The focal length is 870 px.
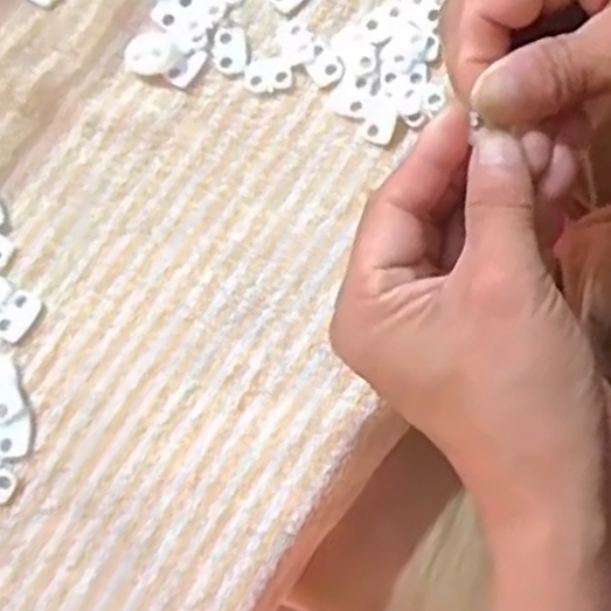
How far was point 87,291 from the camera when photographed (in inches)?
13.79

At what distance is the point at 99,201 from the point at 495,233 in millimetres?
169

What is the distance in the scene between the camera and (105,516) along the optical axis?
338mm

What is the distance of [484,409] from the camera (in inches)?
9.75

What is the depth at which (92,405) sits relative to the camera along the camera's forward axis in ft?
1.126

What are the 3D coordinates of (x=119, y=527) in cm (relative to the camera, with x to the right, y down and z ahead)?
(-6.4, 7.8, 33.7)

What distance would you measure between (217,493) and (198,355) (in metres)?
0.050

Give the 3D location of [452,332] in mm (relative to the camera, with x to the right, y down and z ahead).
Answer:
(43, 8, 253)

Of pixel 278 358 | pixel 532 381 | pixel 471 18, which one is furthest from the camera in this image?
pixel 278 358

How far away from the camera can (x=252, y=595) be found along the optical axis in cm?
32.6

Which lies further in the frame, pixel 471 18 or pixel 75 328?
pixel 75 328

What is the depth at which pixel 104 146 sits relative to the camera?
1.169 feet

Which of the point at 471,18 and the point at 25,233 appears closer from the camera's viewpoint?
the point at 471,18

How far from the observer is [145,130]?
35.4 centimetres

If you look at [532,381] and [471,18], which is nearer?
[532,381]

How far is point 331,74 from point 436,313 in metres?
0.129

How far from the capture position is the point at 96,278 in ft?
1.150

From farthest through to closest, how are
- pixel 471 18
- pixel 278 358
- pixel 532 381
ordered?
pixel 278 358 → pixel 471 18 → pixel 532 381

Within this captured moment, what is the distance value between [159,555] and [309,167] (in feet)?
0.498

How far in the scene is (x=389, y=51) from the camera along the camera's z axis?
0.340m

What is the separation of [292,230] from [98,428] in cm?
10.1

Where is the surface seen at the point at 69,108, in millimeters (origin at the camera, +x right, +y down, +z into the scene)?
(-92, -79, 358)

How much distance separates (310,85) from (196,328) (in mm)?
104
